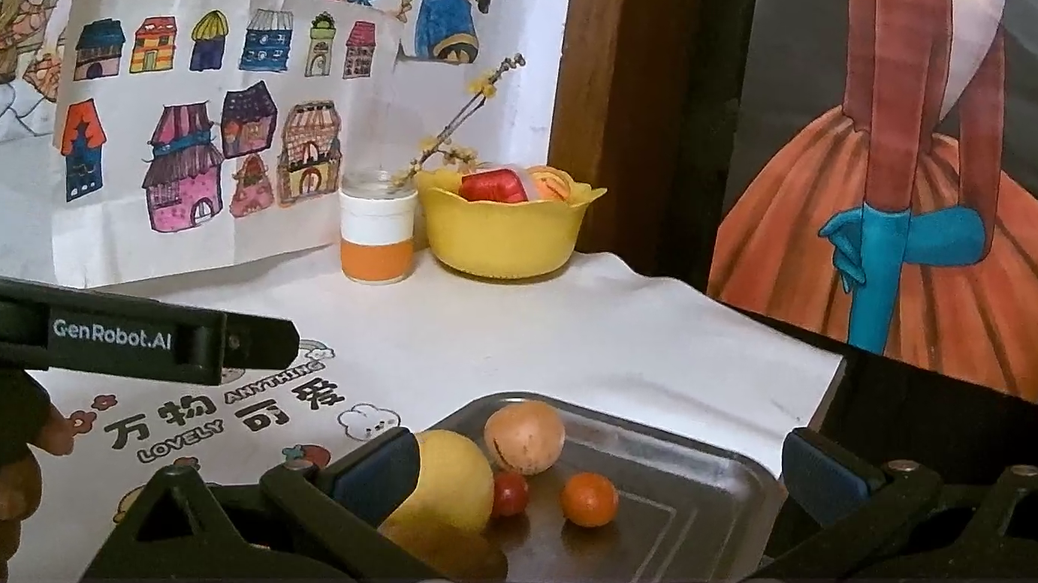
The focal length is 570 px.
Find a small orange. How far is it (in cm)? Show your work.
Position in the image: (587, 496)
Endpoints: (560, 500), (617, 500)
Span in pixels = 617 − 560 = 57 px
Physical span ≈ 2.9 cm
Depth = focal length × physical span ÷ span in pixels = 570 × 2.9 ÷ 57 = 29.0 cm
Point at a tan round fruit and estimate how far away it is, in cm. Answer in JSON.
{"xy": [525, 435], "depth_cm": 29.5}
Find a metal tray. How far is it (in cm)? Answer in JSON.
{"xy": [696, 516], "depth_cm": 28.5}
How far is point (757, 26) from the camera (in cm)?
74.6
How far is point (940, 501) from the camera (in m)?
0.073
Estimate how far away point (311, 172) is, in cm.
50.0
